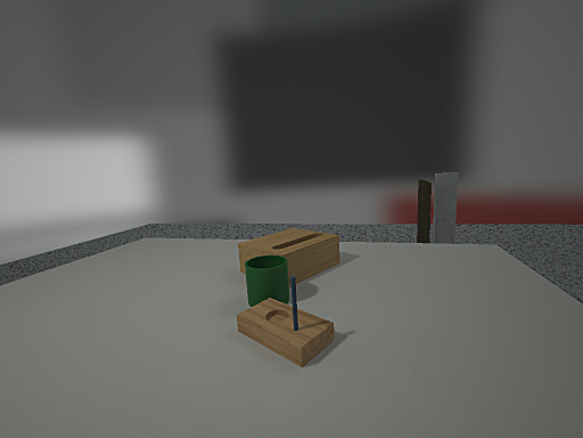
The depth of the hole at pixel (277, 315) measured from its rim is 0.6 centimeters.
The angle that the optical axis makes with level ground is 10°.
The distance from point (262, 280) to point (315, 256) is 12.9 centimeters.
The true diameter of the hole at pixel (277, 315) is 2.5 centimeters.
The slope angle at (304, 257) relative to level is 90°.
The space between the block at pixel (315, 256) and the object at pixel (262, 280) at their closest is 0.9 centimeters.
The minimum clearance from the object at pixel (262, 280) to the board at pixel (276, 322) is 0.7 centimeters.
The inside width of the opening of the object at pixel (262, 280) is 4.9 centimeters.
